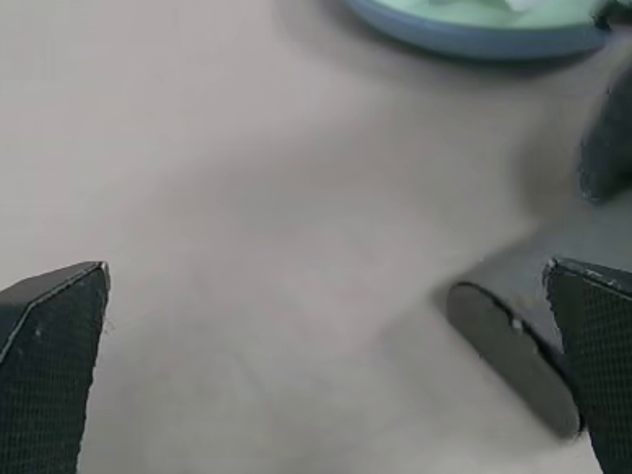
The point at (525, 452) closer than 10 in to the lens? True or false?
True.
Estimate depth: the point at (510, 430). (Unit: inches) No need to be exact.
That's 8 in.
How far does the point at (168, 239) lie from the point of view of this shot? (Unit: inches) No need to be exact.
The depth is 10 in.
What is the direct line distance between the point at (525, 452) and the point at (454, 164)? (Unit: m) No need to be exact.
Straight line: 0.13 m.
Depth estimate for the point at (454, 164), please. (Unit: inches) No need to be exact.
Looks like 11 in.
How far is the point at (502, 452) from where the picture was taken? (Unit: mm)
Depth: 190 mm.
